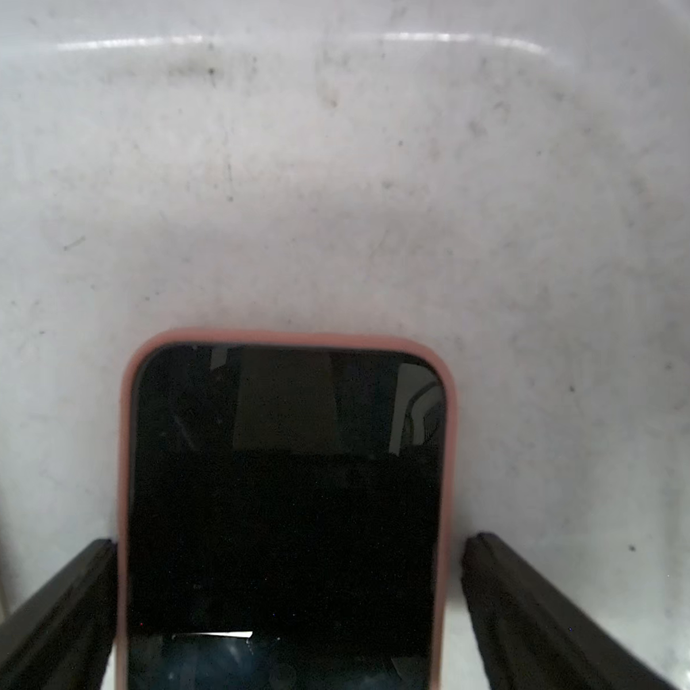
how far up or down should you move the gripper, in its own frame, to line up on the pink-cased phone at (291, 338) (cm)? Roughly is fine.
5 up

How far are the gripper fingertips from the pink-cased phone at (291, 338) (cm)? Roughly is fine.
5

